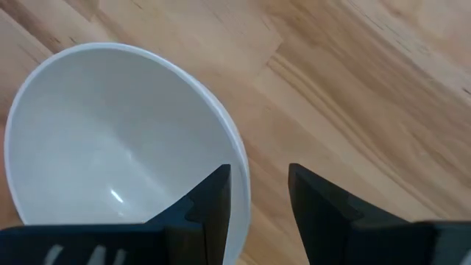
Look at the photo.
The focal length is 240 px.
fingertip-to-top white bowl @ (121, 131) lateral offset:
left by 10.2 cm
